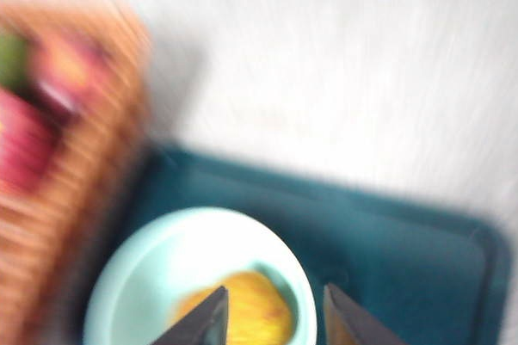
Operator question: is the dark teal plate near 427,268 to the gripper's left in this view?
No
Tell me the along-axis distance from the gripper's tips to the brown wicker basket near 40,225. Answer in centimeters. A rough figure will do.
Roughly 11 centimeters
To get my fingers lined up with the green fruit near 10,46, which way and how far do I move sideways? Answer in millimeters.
203 millimeters left
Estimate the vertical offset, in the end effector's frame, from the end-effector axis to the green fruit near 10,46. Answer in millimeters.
78 millimeters up
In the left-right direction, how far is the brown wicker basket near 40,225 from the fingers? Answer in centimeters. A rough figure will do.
14 centimeters left
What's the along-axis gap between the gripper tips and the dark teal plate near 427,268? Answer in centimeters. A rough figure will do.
Roughly 10 centimeters
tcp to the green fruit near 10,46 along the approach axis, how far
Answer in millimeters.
Roughly 217 millimeters
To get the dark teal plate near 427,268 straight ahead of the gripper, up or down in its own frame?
Down
